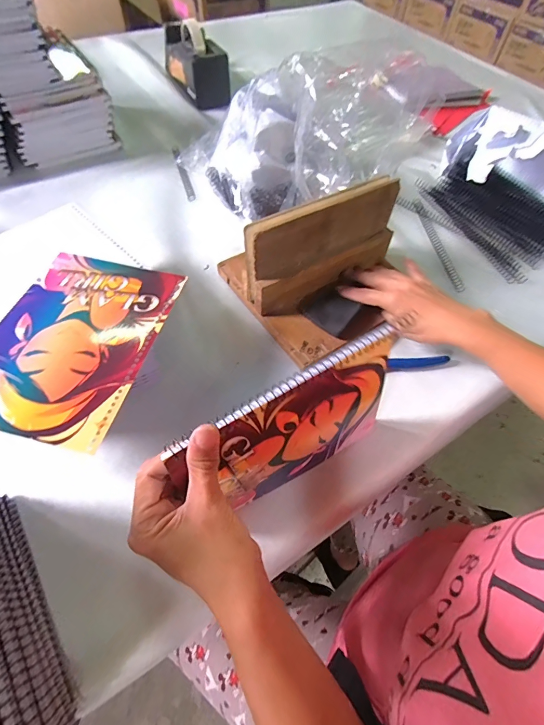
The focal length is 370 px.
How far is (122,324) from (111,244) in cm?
11.9

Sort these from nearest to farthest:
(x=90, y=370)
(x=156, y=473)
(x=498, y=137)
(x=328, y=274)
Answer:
(x=156, y=473) < (x=90, y=370) < (x=328, y=274) < (x=498, y=137)

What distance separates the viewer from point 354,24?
1.084 metres

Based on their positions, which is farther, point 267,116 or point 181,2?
point 181,2

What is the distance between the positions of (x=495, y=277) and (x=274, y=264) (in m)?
0.344

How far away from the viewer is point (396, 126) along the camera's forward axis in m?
0.693

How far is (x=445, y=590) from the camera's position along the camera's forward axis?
0.302 metres

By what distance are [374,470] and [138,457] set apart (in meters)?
0.249

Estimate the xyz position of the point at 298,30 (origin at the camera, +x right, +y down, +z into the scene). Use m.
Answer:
(0.084, -1.056, 1.161)

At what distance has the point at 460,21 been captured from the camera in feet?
5.021

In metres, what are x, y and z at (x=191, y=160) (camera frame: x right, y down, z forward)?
(-0.140, -0.351, 0.638)

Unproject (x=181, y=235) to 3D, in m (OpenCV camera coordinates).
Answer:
(-0.138, -0.193, 0.558)

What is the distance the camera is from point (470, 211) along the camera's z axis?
23.63 inches

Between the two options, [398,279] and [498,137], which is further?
[498,137]

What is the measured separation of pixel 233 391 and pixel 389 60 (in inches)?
47.90

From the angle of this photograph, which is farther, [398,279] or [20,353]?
[398,279]

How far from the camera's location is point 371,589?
43.2 cm

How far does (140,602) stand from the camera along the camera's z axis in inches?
12.44

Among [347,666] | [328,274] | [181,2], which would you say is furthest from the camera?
[181,2]

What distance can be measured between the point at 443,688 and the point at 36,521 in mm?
347

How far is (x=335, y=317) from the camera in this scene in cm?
45.1

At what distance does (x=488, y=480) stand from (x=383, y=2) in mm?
2157

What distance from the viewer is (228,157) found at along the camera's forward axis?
55.8 cm
